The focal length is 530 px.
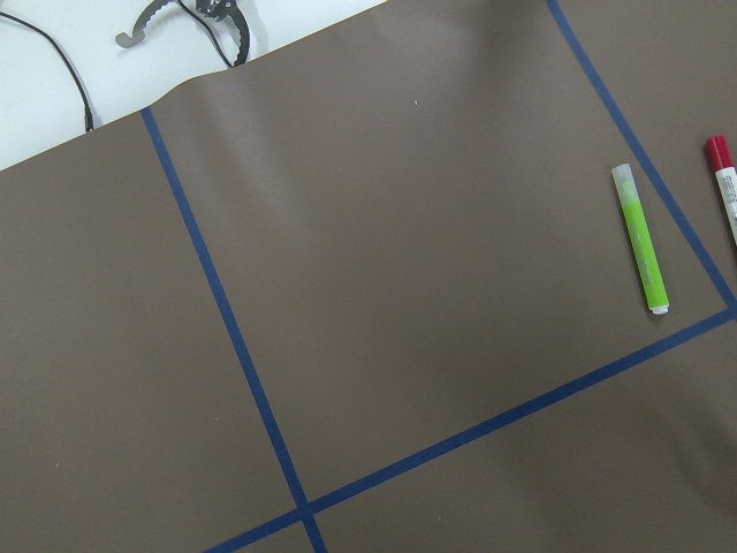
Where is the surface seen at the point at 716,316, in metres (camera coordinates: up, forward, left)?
(-0.032, 0.456, -0.298)

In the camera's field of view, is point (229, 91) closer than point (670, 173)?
No

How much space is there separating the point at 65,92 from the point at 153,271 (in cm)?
31.4

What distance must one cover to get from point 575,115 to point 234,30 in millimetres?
411

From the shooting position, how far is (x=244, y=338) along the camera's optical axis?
474mm

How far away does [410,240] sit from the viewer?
1.582 feet

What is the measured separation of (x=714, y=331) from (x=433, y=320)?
23.8 centimetres

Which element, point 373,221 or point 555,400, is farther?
point 373,221

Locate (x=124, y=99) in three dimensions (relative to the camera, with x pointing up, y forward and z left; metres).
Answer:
(0.213, 0.635, 0.289)

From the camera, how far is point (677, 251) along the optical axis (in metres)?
0.468

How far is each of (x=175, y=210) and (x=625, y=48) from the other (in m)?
0.451

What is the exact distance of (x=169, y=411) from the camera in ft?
1.526

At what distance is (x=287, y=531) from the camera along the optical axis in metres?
0.442

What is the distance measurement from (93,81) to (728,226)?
697 mm

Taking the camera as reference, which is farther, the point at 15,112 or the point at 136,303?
the point at 15,112

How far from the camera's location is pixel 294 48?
0.523 metres

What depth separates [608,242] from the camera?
0.472 m

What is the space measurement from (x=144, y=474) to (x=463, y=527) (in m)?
0.272

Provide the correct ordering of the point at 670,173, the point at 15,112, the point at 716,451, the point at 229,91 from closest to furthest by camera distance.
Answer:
the point at 716,451 → the point at 670,173 → the point at 229,91 → the point at 15,112

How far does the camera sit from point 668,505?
1.411 feet

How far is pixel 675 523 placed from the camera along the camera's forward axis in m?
0.427

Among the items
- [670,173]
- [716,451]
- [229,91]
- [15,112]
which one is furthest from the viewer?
[15,112]

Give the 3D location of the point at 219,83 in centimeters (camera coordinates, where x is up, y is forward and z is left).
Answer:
(19.0, 52.0, 14.5)
